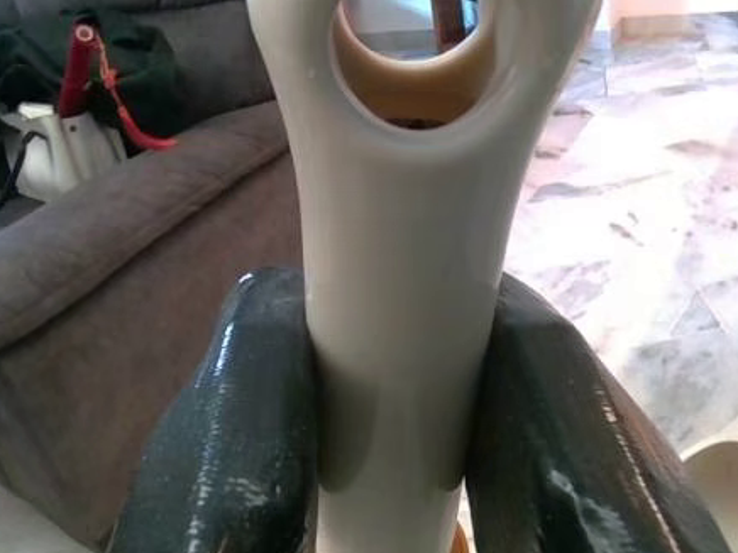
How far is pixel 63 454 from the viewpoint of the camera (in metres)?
0.90

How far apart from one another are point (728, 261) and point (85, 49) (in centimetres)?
125.5

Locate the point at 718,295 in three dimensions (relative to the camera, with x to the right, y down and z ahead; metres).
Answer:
(0.665, 0.034, 1.340)

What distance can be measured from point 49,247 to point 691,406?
3.249ft

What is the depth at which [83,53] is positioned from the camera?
35.91 inches

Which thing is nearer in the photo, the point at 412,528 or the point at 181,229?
the point at 412,528

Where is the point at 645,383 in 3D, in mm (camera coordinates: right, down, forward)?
(465, 179, 1186)

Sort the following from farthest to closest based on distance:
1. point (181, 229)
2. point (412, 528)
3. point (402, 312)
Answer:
point (181, 229)
point (412, 528)
point (402, 312)

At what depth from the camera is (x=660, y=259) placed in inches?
57.68

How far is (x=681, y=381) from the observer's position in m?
1.18

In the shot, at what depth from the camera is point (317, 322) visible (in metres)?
0.07

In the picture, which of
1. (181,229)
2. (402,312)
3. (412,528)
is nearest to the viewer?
(402,312)

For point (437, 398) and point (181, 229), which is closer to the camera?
point (437, 398)

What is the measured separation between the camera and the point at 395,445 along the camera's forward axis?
0.260 ft

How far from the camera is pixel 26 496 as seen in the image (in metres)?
1.04

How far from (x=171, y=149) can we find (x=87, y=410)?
39.7 cm

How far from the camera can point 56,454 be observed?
2.925ft

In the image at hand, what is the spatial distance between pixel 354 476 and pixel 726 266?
150.3cm

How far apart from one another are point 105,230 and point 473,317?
0.89 meters

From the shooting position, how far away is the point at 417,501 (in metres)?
0.09

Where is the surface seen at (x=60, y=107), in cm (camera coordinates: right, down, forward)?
(-49.2, -27.0, 105.9)

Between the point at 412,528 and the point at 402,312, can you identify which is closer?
the point at 402,312

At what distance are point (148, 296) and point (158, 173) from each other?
7.06 inches
